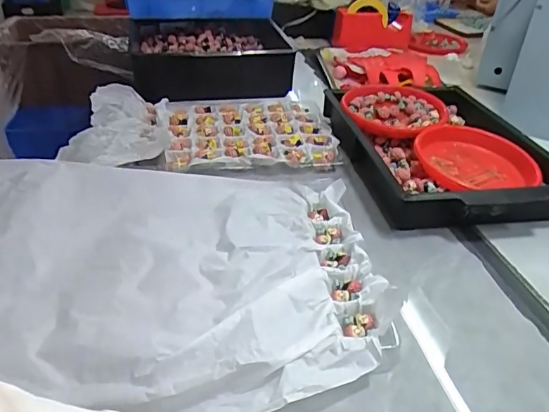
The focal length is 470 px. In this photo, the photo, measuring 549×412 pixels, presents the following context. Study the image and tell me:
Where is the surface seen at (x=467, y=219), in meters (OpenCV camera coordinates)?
(0.259, 0.018, 0.648)

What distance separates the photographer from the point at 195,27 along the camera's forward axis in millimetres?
1297

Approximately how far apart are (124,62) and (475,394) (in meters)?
1.47

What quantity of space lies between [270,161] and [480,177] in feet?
1.04

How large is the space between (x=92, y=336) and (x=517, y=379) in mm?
399

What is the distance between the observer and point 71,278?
1.603 ft

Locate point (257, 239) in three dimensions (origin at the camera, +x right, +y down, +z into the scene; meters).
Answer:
(-0.020, 0.039, 0.555)

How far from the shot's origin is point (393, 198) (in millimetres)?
620

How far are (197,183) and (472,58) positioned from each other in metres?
0.94

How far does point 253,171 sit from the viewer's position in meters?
0.75

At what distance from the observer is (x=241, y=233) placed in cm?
55.6

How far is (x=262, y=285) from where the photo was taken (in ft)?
1.61

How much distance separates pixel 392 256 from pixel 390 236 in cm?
4.4

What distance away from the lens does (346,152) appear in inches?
30.72

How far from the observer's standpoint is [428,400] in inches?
16.98

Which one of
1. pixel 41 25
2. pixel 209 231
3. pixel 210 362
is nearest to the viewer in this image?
pixel 210 362

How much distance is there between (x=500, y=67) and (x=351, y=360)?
0.91m

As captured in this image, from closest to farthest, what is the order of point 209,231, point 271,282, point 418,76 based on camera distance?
point 271,282 < point 209,231 < point 418,76

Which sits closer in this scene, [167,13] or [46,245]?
[46,245]

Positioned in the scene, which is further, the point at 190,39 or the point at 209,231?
the point at 190,39

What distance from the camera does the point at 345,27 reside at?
1286 mm

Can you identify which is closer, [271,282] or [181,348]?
[181,348]

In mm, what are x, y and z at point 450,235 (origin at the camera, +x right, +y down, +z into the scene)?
(234, 40, 640)
